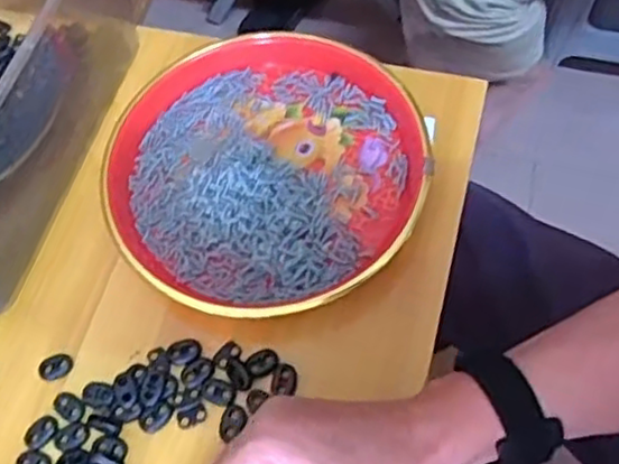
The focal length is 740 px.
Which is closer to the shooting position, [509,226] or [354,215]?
[354,215]

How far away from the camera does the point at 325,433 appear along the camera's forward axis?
37.5cm

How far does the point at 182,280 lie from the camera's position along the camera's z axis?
1.599 feet

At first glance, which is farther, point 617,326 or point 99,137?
point 99,137

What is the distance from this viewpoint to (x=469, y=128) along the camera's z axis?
537 mm

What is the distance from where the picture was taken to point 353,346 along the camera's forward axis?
482 millimetres

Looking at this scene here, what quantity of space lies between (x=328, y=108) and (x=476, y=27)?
0.26m

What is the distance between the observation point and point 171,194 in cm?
51.3

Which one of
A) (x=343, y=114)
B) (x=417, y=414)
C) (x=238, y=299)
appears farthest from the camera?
(x=343, y=114)

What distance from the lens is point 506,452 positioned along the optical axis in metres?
0.40

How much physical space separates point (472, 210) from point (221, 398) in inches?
10.40

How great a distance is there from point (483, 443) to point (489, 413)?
16 millimetres

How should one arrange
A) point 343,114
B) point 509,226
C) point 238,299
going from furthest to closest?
1. point 509,226
2. point 343,114
3. point 238,299

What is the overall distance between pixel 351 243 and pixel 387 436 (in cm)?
14.5

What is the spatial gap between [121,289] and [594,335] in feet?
0.93

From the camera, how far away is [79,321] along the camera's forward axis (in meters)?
0.48

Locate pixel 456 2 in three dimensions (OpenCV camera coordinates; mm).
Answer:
(138, -217, 696)

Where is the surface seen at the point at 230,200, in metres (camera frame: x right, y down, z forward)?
(-0.054, -0.022, 0.497)

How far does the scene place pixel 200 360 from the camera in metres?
0.47

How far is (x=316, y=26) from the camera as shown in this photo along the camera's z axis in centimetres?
118.6

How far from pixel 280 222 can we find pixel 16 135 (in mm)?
203

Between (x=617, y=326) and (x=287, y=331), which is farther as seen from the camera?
(x=287, y=331)

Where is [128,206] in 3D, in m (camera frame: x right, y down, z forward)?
(-0.126, -0.018, 0.508)
